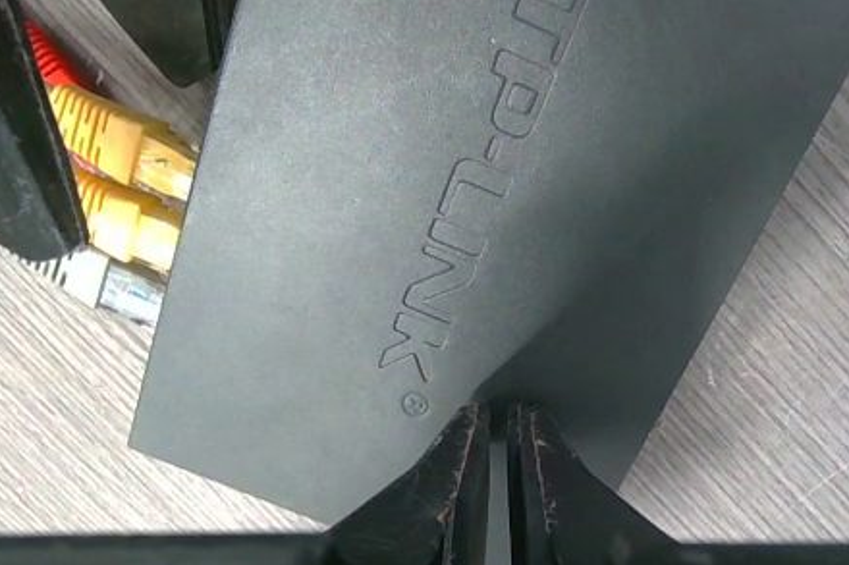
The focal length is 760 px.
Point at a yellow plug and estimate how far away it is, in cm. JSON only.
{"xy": [122, 143], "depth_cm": 14.7}
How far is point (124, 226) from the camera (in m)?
0.150
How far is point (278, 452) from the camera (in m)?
0.156
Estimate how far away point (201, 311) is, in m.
0.147
